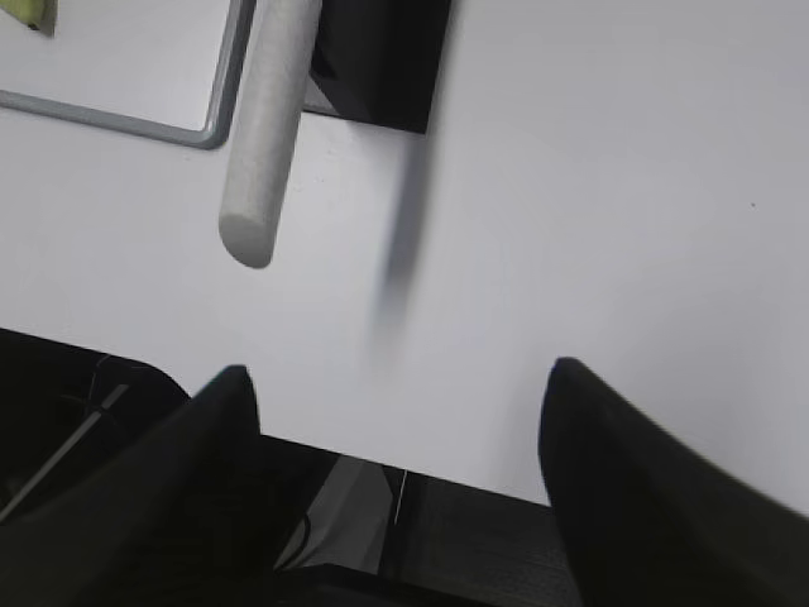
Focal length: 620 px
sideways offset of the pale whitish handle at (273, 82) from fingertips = left 4.0 centimeters
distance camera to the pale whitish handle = 20.8 centimeters
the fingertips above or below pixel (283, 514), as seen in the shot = above
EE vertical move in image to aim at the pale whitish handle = up
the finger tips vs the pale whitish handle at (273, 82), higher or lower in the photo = lower
